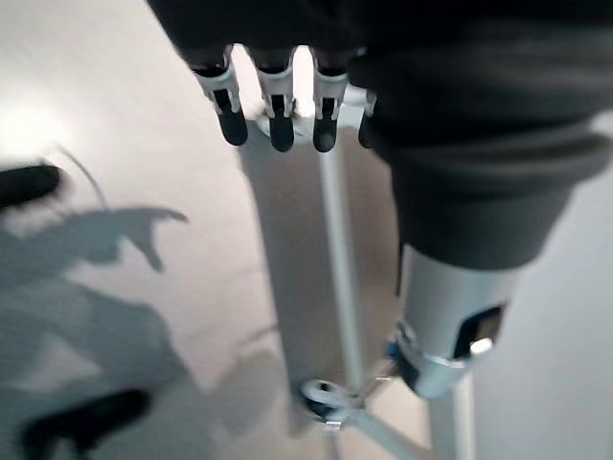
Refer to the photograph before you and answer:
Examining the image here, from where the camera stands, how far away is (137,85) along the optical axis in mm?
541

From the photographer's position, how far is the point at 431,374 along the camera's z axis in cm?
10.4

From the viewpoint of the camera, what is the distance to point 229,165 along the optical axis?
0.66m

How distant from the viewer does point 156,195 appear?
58.1 cm

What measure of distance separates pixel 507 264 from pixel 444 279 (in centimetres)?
1.5

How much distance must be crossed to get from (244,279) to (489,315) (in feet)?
2.17

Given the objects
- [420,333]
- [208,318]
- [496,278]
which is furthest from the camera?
[208,318]

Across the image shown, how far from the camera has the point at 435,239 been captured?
0.07 metres

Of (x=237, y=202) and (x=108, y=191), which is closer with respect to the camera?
(x=108, y=191)

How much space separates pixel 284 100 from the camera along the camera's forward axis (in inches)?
6.74

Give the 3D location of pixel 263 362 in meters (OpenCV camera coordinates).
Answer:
(-0.126, 0.297, 0.774)

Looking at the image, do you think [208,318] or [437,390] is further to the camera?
[208,318]

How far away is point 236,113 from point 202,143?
1.689 ft

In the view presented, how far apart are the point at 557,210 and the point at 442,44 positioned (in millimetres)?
50

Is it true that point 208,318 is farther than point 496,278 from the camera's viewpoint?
Yes

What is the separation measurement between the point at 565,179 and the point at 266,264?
69.8cm

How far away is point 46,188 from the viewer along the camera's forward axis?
488 millimetres

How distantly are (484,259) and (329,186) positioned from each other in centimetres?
61.6

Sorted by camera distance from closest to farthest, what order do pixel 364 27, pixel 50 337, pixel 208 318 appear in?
pixel 364 27 → pixel 50 337 → pixel 208 318

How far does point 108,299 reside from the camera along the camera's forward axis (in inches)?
21.90

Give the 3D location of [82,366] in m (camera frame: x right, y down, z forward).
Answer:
(-0.413, 0.215, 0.544)

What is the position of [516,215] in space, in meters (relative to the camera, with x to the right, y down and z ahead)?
(0.044, -0.007, 0.065)

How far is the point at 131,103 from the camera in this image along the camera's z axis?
539 millimetres
